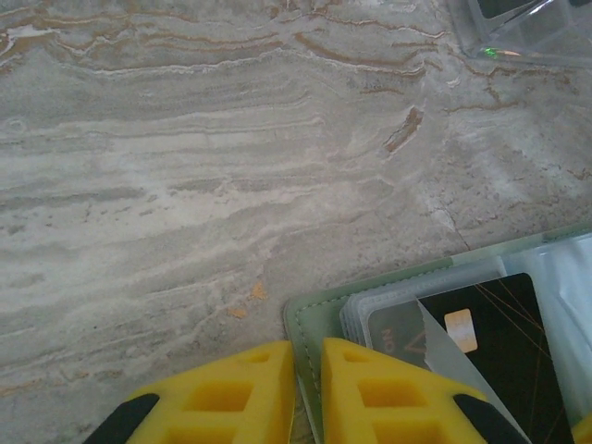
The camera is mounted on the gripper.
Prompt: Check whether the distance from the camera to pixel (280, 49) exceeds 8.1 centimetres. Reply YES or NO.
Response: YES

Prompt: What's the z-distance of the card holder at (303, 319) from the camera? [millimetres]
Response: 98 millimetres

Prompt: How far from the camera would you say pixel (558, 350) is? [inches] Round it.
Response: 4 inches

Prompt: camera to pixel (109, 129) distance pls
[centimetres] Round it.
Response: 10 centimetres

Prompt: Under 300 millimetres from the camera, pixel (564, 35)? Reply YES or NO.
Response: YES

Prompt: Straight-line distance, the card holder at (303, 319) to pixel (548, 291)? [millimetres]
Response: 83 millimetres

